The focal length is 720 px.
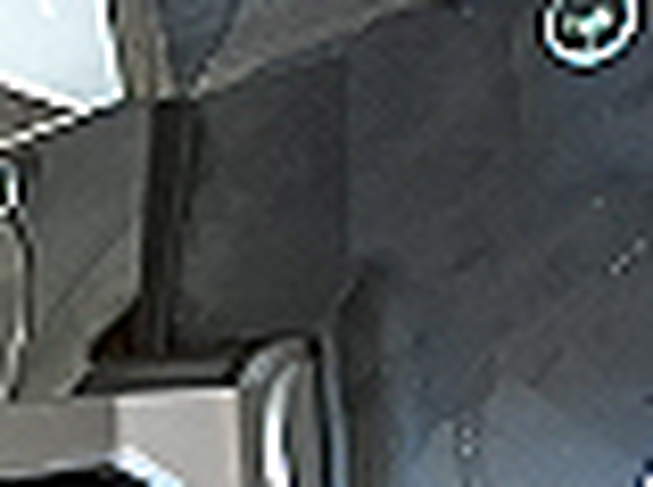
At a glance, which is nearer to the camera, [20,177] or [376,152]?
[376,152]

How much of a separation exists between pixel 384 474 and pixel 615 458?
0.448ft

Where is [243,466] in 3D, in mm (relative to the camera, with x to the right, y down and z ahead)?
(-43, 117, 375)

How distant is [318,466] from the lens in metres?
0.417

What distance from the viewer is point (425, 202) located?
1.557 feet

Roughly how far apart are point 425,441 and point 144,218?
0.987 ft

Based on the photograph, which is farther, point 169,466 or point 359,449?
point 359,449

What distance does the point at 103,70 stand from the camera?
98.6 cm

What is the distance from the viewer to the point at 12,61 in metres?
0.877

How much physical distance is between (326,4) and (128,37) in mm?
313

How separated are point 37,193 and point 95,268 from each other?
115 millimetres

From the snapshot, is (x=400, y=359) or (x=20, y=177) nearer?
(x=400, y=359)

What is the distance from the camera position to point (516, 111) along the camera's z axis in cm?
45.9

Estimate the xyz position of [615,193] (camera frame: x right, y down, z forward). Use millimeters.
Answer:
(169, -29, 414)

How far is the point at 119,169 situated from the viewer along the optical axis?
62.5 centimetres

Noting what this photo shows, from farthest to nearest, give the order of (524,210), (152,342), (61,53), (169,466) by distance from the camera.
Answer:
1. (61,53)
2. (152,342)
3. (524,210)
4. (169,466)

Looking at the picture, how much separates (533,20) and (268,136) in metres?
0.235

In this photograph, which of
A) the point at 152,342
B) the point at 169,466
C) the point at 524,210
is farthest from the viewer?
the point at 152,342

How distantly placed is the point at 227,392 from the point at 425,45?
0.921ft

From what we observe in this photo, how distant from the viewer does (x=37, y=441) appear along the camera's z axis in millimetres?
290

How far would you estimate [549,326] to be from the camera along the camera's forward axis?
414 mm

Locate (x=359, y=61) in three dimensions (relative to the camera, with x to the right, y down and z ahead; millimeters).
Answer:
(25, -133, 532)

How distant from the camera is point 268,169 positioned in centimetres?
59.2
